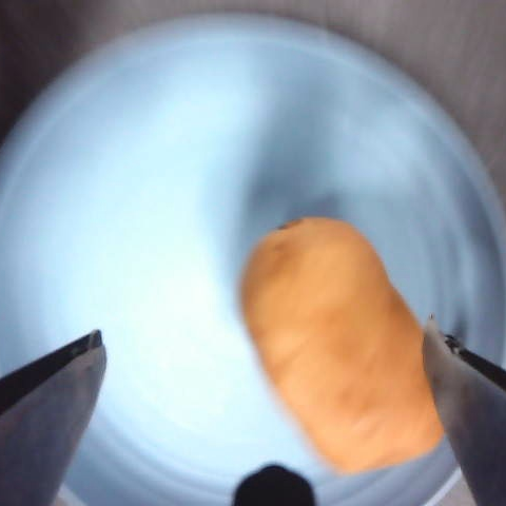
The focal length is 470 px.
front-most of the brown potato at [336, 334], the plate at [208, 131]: the brown potato
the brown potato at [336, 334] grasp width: 2 in
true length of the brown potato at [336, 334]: 3 in
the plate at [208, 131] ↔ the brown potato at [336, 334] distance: 4 in
